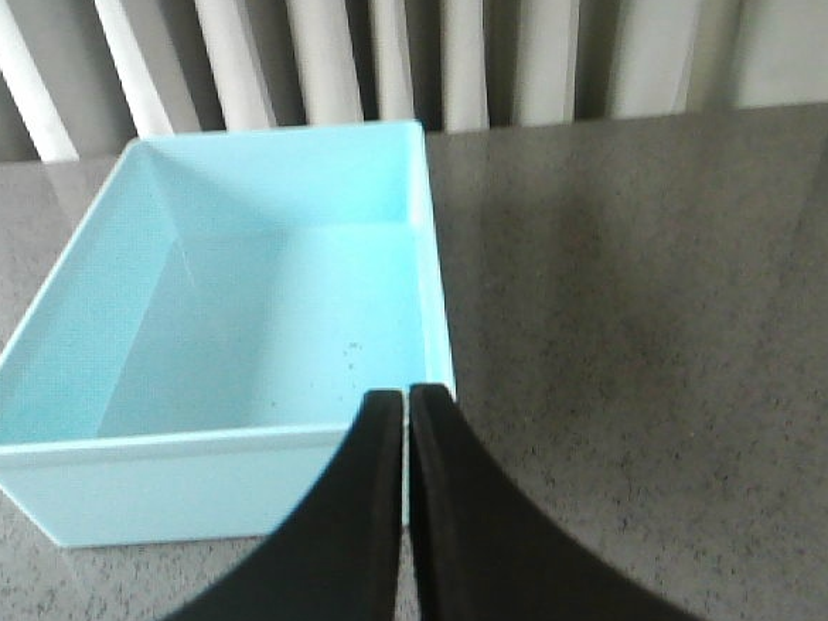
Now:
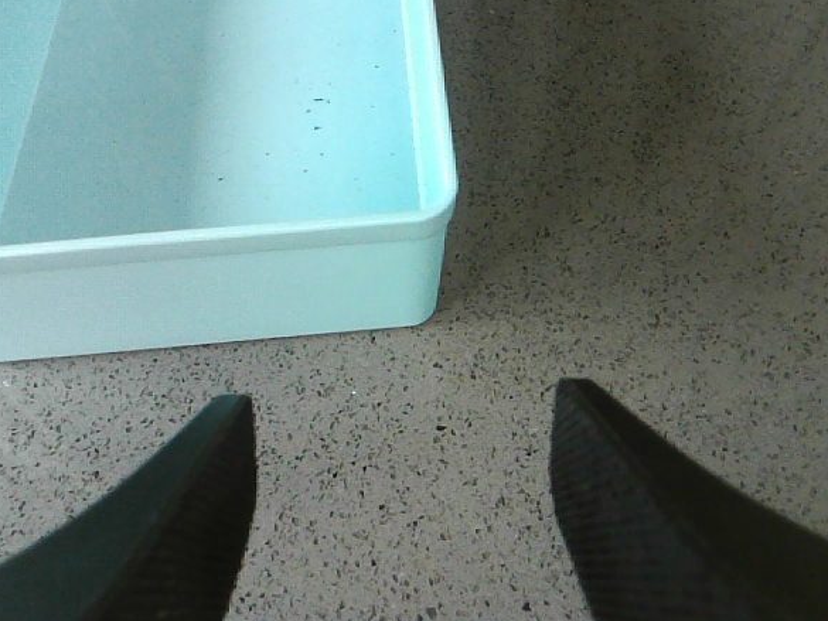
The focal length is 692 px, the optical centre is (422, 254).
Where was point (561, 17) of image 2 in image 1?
[541, 289]
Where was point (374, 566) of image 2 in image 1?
out of view
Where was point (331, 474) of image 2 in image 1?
out of view
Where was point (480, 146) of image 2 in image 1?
[479, 382]
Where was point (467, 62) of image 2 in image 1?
[469, 320]
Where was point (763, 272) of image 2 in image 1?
[708, 485]
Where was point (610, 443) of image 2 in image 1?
on the gripper
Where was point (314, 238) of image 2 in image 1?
hidden
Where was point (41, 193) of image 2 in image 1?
[130, 413]
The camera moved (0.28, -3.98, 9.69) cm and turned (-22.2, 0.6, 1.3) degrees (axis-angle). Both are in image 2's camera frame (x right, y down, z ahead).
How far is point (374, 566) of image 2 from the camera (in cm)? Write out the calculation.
Match in image 1: out of view, so can't triangulate
Estimated depth ≈ 26.6 cm
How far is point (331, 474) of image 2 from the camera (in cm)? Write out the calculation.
Match in image 1: out of view, so can't triangulate
Estimated depth ≈ 28.5 cm
